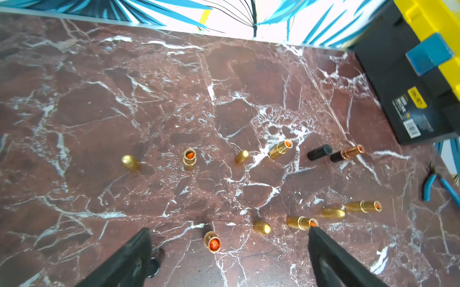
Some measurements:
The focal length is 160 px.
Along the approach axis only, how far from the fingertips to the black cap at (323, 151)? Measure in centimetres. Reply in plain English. Close to 21.1 cm.
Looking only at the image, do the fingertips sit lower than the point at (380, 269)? No.
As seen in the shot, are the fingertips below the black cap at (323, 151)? Yes.
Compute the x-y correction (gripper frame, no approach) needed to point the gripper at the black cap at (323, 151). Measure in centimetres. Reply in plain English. Move 18.3 cm right and 6.7 cm down.
